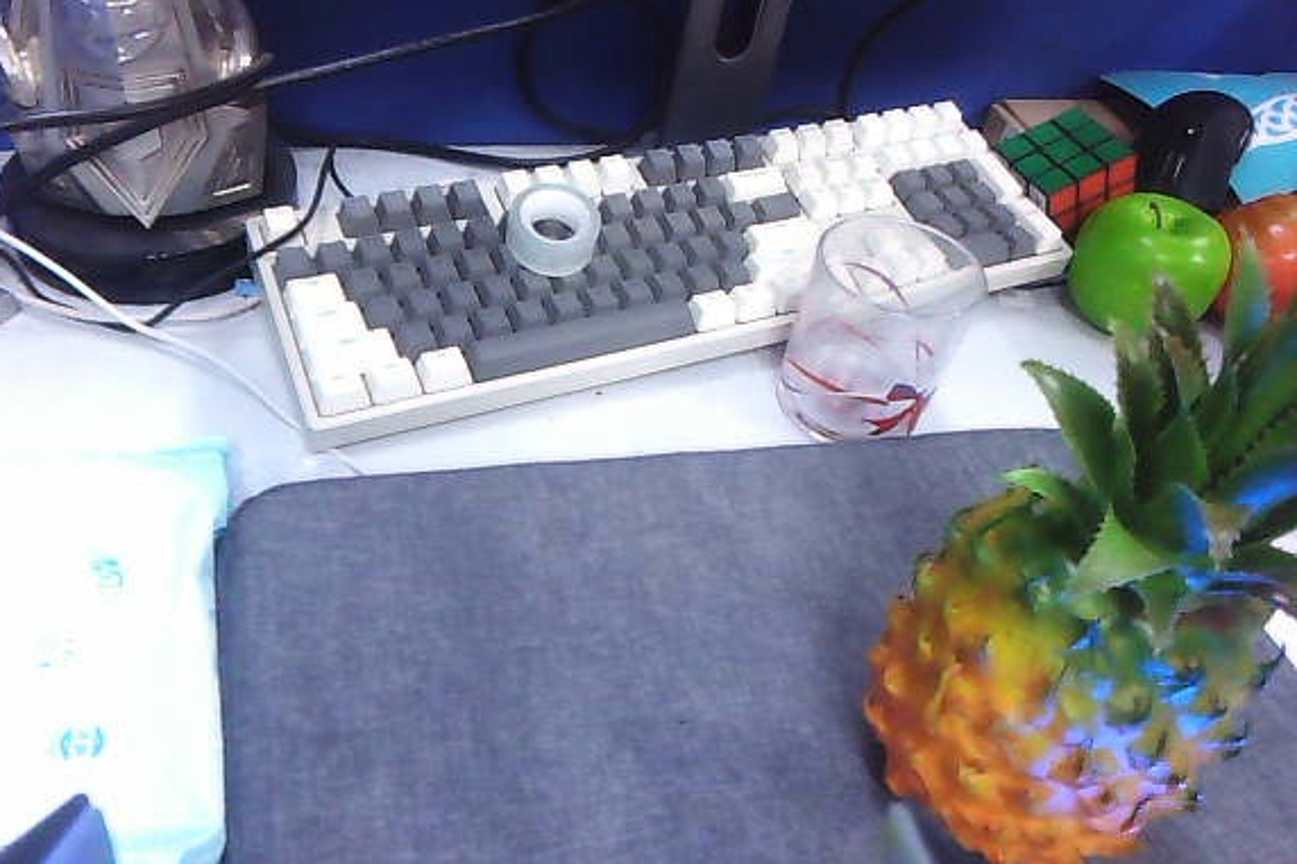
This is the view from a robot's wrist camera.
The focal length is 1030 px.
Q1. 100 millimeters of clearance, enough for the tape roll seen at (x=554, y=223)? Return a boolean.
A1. true

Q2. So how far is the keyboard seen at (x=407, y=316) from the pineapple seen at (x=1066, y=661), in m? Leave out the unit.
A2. 0.321

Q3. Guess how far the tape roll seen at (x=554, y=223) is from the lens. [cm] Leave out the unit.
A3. 52.5

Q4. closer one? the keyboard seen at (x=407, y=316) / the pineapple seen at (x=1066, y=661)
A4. pineapple

